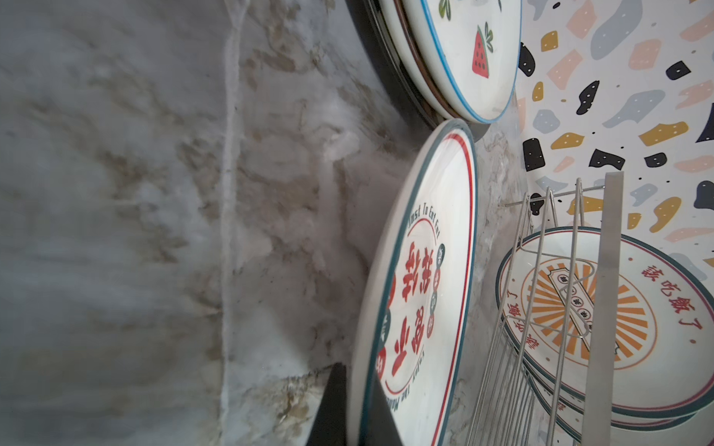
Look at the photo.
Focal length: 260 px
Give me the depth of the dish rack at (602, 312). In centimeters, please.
~21.2 centimeters

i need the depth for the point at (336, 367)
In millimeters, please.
~88 millimeters

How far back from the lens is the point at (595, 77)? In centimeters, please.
~36.9 centimeters

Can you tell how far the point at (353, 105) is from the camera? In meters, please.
~0.154 meters

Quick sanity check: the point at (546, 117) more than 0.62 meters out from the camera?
nope

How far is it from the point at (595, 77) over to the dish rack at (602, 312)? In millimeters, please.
~325 millimeters

